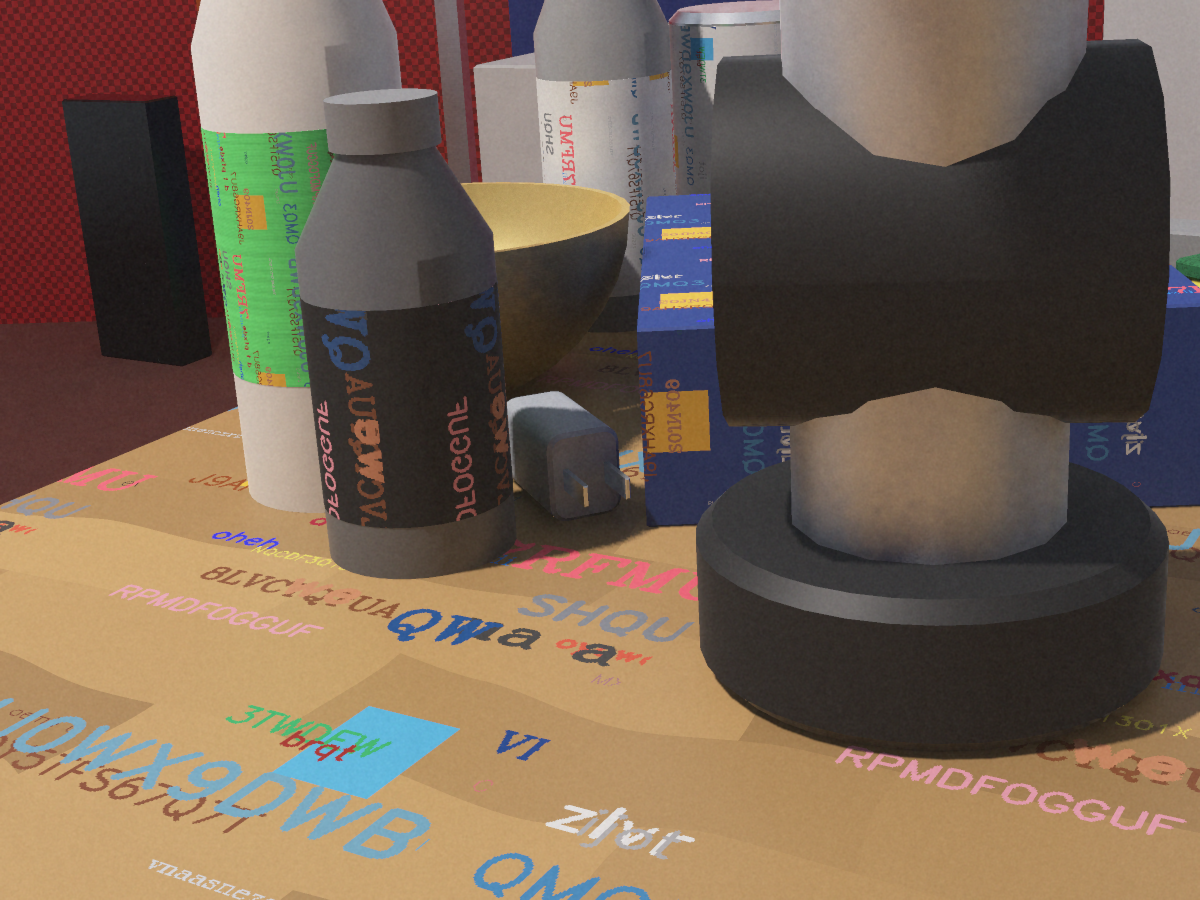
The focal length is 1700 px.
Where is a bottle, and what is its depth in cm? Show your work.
Position in the image: (404, 348)
Edges: (381, 90), (422, 577)
Span in pixels = √((422 − 381)² + (577 − 90)²) = 489 px
Actual span ≈ 13.0 cm
Depth = focal length × actual span / span in pixels = 1700 × 13.0 / 489 = 45.2 cm
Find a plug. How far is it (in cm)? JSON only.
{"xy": [565, 456], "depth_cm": 49.1}
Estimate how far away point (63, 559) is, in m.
0.493
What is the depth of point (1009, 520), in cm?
36.4
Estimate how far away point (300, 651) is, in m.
0.424
